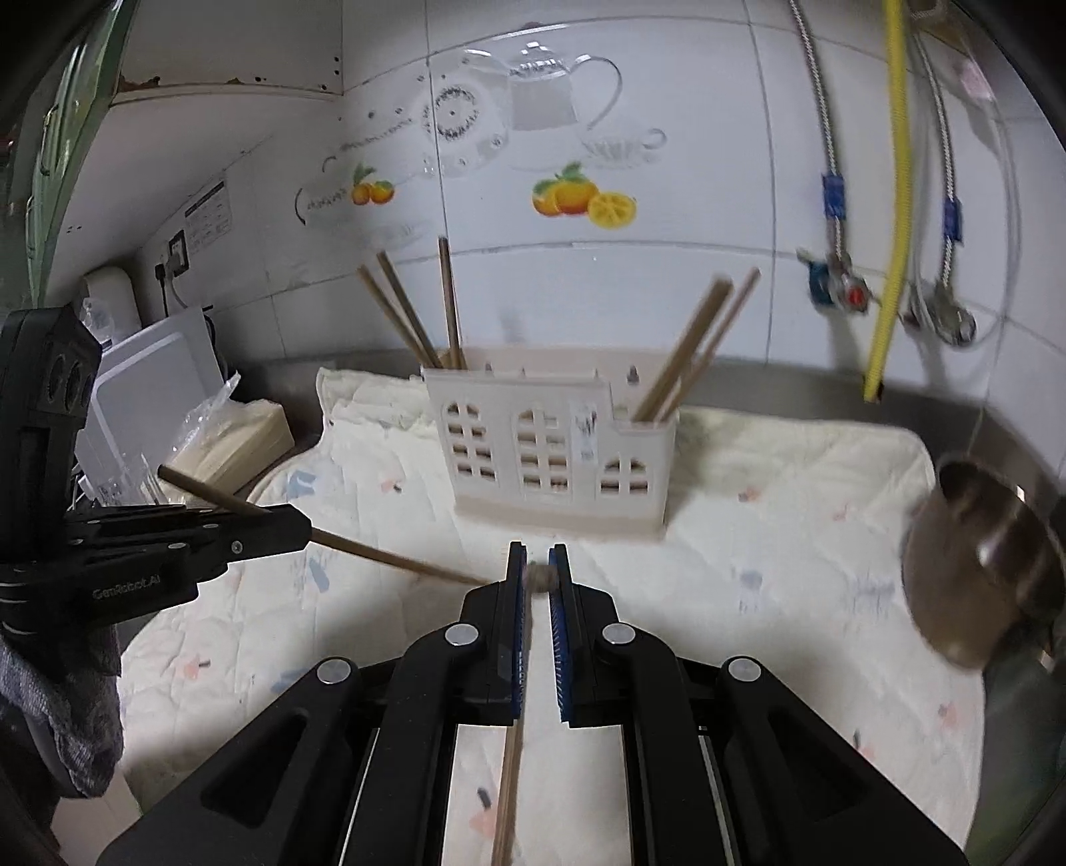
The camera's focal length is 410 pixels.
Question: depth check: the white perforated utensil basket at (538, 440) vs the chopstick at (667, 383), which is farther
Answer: The white perforated utensil basket

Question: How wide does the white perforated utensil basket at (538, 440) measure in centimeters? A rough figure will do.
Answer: Roughly 18 cm

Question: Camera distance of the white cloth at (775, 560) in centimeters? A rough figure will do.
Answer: Roughly 28 cm

